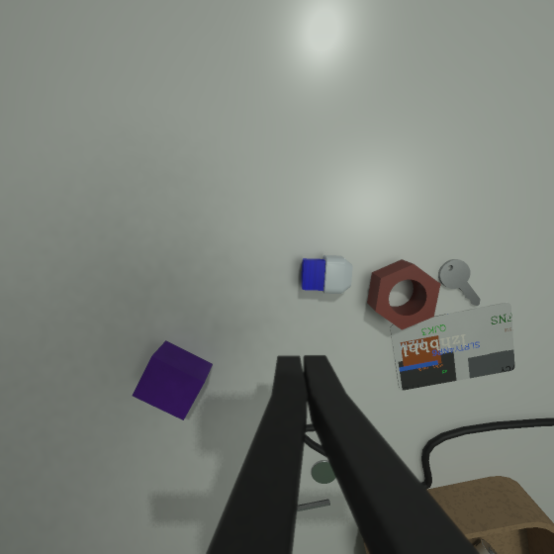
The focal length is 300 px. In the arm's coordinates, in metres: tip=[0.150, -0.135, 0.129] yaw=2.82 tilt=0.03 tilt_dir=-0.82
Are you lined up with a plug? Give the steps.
Plug: pixel (326, 274)
Where the gripper would land: (291, 291)
Gap right in the image ~ 0.022 m
Gap up in the image ~ 0.016 m
Image right, in the arm's axes = (cos(yaw), sin(yaw)) = (cos(2.82), sin(2.82)) = (-0.949, 0.316)
Image up, in the arm's axes = (-sin(yaw), cos(yaw)) = (-0.316, -0.949)
Move = gap right * image right + gap up * image up = 0.022 * (-0.949, 0.316) + 0.016 * (-0.316, -0.949) = (-0.026, -0.008) m
Goal = tip + move = (0.150, -0.135) + (-0.026, -0.008) = (0.124, -0.143) m
Length of the move = sqrt((-0.026)**2 + (-0.008)**2) = 0.027 m
Lined up (within 0.02 m)? 0.027 >= 0.02, so no
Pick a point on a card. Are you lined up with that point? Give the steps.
Card: pixel (454, 346)
Where the gripper would land: (291, 291)
Gap right in the image ~ 0.120 m
Gap up in the image ~ -0.042 m
Image right, in the arm's axes = (cos(yaw), sin(yaw)) = (cos(2.82), sin(2.82)) = (-0.949, 0.316)
Image up, in the arm's axes = (-sin(yaw), cos(yaw)) = (-0.316, -0.949)
Move = gap right * image right + gap up * image up = 0.120 * (-0.949, 0.316) + (-0.042) * (-0.316, -0.949) = (-0.101, 0.078) m
Goal = tip + move = (0.150, -0.135) + (-0.101, 0.078) = (0.049, -0.057) m
Length of the move = sqrt((-0.101)**2 + 0.078**2) = 0.128 m
Lined up (within 0.02 m)? 0.128 >= 0.02, so no
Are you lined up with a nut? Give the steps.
Nut: pixel (418, 298)
Where the gripper would land: (291, 291)
Gap right in the image ~ 0.085 m
Gap up in the image ~ -0.003 m
Image right, in the arm's axes = (cos(yaw), sin(yaw)) = (cos(2.82), sin(2.82)) = (-0.949, 0.316)
Image up, in the arm's axes = (-sin(yaw), cos(yaw)) = (-0.316, -0.949)
Move = gap right * image right + gap up * image up = 0.085 * (-0.949, 0.316) + (-0.003) * (-0.316, -0.949) = (-0.080, 0.030) m
Goal = tip + move = (0.150, -0.135) + (-0.080, 0.030) = (0.070, -0.105) m
Length of the move = sqrt((-0.080)**2 + 0.030**2) = 0.085 m
Lined up (within 0.02 m)? 0.085 >= 0.02, so no
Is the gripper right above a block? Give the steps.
Block: pixel (172, 380)
Where the gripper would land: (291, 291)
Gap right in the image ~ -0.081 m
Gap up in the image ~ -0.055 m
Image right, in the arm's axes = (cos(yaw), sin(yaw)) = (cos(2.82), sin(2.82)) = (-0.949, 0.316)
Image up, in the arm's axes = (-sin(yaw), cos(yaw)) = (-0.316, -0.949)
Move = gap right * image right + gap up * image up = -0.081 * (-0.949, 0.316) + (-0.055) * (-0.316, -0.949) = (0.094, 0.027) m
Goal = tip + move = (0.150, -0.135) + (0.094, 0.027) = (0.244, -0.108) m
Length of the move = sqrt(0.094**2 + 0.027**2) = 0.098 m
Lined up (within 0.02 m)? 0.098 >= 0.02, so no
